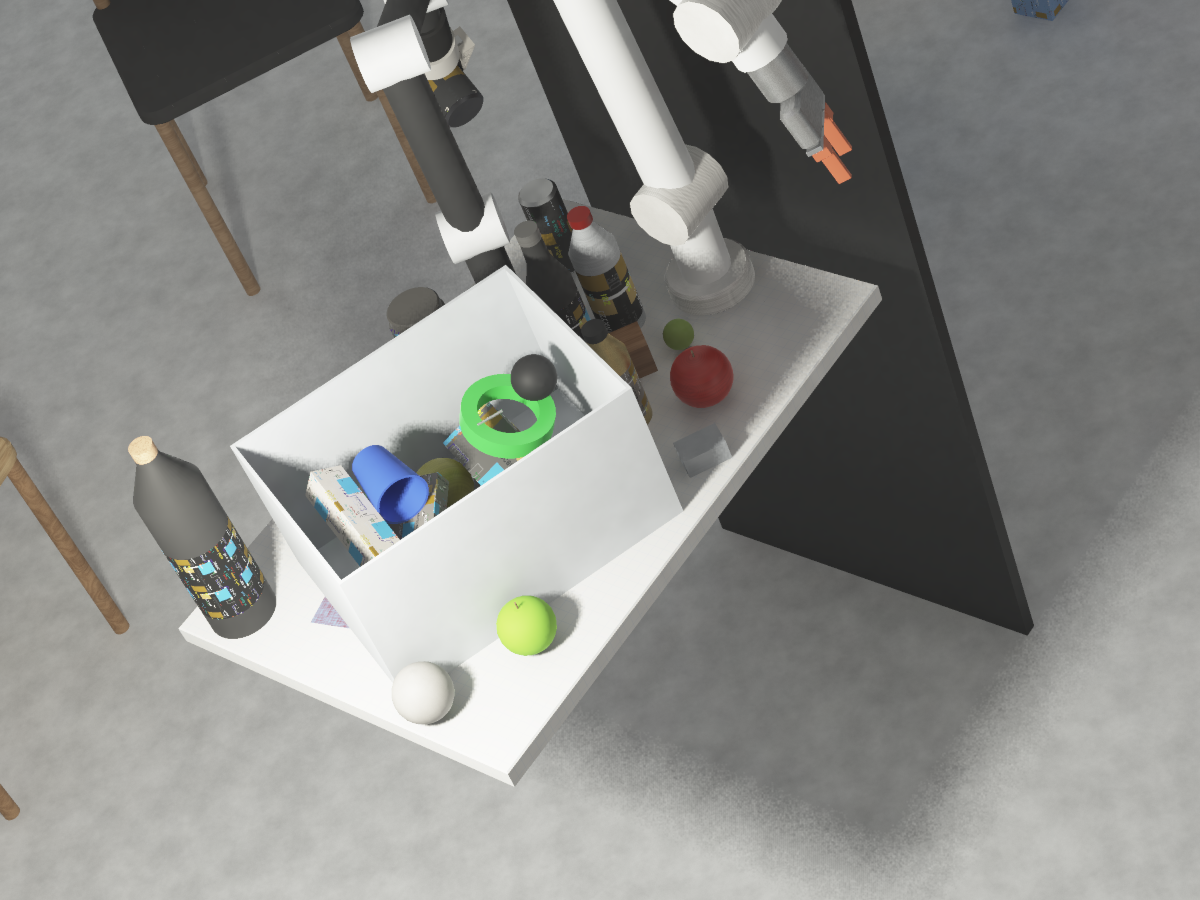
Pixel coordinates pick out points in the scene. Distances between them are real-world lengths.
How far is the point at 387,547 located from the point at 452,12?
2.536m

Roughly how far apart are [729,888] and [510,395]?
0.927m

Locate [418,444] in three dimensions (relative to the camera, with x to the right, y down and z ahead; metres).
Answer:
(-0.226, -0.007, 3.341)

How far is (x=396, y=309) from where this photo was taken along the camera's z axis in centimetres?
346.3

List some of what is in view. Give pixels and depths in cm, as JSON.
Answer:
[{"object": "bottle", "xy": [603, 272], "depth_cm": 336.1}]

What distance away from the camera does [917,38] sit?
495.0 centimetres

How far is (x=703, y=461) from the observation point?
10.609ft

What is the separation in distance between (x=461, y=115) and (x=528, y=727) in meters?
1.034

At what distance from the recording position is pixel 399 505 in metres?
3.202

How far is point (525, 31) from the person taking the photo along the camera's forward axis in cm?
355.0

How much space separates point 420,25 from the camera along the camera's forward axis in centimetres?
328.6

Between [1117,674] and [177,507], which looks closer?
[177,507]

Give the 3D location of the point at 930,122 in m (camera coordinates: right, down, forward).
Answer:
(0.589, -0.584, 4.784)

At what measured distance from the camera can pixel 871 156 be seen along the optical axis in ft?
10.836

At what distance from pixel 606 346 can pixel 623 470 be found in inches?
7.42

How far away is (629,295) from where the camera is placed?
3.407 metres

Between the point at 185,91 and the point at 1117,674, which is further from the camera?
the point at 185,91

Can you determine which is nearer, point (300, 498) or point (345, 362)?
point (300, 498)
